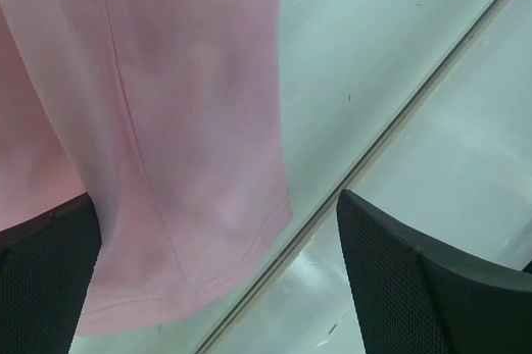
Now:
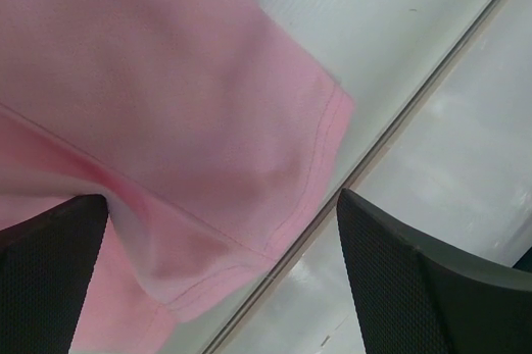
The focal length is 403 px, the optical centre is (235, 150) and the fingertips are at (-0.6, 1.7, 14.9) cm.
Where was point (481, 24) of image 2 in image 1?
[486, 20]
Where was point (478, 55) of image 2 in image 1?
[482, 51]
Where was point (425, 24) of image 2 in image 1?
[430, 19]
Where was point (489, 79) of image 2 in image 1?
[494, 75]
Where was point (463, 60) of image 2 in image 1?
[467, 55]
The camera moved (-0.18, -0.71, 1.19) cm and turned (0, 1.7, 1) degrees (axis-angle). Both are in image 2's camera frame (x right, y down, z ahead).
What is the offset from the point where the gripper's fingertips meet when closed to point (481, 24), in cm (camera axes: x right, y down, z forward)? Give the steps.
Same point in image 1: (486, 20)
Lens distortion: small
With the camera's turn undone = (486, 20) rotated by (0, -1.7, -1) degrees = (467, 18)
Shift in x = 467 - 481 = -14 px
Pixels from centre = 467 - 235 = 232 px
Depth = (focal length · move right - pixels from centre · move ahead) / shift = (403 · (-0.18) - 232 · 1.19) / (-14) = (-72.54 - 276.08) / (-14) = -348.62 / (-14) = 24.9 cm
Right of the camera ≈ 15.4 cm
Down from the camera ≈ -7.9 cm
From the fingertips = (right, down, depth) - fingertips = (15.4, -7.9, 24.9) - (-0.6, 1.7, 14.9) = (16.0, -9.6, 10.0) cm
Would the fingertips close on that exact spot? no
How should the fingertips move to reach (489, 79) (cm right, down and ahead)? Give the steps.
Same point in image 1: (494, 75)
Lens distortion: small
With the camera's turn undone = (494, 75) rotated by (0, -1.7, -1) degrees = (476, 72)
Shift in x = 476 - 489 = -13 px
Pixels from centre = 476 - 235 = 241 px
Depth = (focal length · move right - pixels from centre · move ahead) / shift = (403 · (-0.18) - 241 · 1.19) / (-13) = (-72.54 - 286.79) / (-13) = -359.33 / (-13) = 27.6 cm
Right of the camera ≈ 17.6 cm
Down from the camera ≈ -5.0 cm
From the fingertips = (right, down, depth) - fingertips = (17.6, -5.0, 27.6) - (-0.6, 1.7, 14.9) = (18.2, -6.7, 12.7) cm
Would the fingertips close on that exact spot? no
